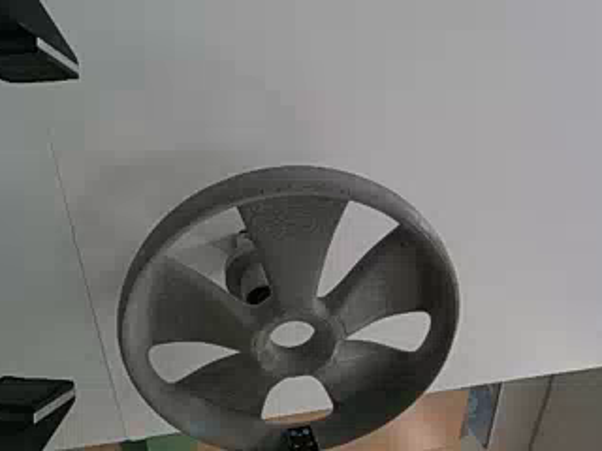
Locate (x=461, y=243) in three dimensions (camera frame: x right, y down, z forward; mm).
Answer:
(207, 23, 542)

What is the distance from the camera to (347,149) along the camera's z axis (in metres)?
0.454

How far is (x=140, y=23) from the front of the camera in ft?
1.183

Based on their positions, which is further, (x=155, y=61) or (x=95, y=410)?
(x=95, y=410)

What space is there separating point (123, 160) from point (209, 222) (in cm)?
11.3

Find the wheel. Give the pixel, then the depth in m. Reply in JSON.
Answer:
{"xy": [298, 233], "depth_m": 0.311}

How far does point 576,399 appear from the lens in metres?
1.975

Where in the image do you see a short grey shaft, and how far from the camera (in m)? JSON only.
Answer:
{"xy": [251, 280], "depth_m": 0.380}

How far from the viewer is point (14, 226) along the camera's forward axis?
410 millimetres

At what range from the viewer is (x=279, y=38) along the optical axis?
1.288 feet

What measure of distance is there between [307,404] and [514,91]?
19.58 inches

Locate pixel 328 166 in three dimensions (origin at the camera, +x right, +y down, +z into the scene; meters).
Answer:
(0.030, -0.066, 0.458)

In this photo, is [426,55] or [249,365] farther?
[426,55]

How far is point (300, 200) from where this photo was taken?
301mm

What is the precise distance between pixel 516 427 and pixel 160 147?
2423 mm

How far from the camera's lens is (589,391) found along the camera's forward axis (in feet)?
6.277

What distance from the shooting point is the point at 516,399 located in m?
2.057

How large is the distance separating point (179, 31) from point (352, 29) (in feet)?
0.549
